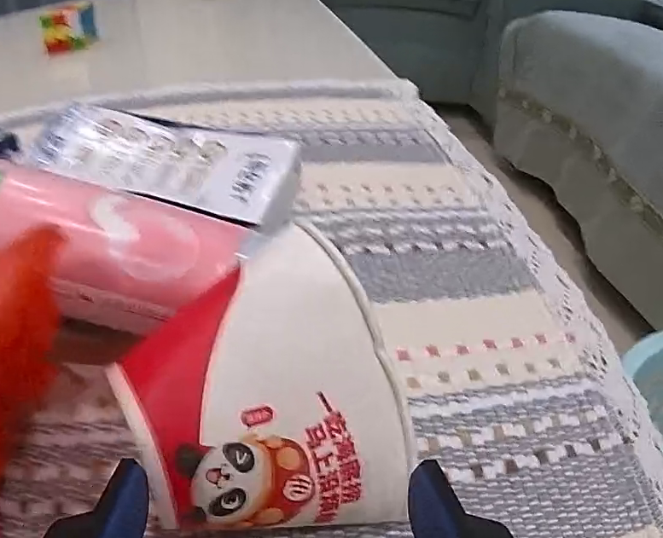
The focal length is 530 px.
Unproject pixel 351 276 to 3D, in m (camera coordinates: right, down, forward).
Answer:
(0.006, 0.002, 0.158)

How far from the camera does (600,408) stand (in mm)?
190

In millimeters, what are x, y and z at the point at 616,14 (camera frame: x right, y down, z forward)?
(674, -621, 1004)

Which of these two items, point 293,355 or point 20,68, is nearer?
point 293,355

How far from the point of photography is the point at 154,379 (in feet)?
0.404

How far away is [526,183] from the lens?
1.135m

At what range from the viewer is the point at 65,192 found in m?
0.155

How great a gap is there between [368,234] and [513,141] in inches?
38.89

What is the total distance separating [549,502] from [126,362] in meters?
0.144

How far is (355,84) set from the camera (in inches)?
17.69

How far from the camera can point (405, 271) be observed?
24.8 cm

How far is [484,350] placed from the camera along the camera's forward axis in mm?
212

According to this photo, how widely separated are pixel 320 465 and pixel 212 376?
0.037 m

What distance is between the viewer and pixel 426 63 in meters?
1.269

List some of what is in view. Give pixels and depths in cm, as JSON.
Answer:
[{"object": "red-and-white paper cup", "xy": [284, 389], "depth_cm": 13.4}]

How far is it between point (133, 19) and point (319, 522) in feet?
2.495

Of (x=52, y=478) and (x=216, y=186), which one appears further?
(x=216, y=186)
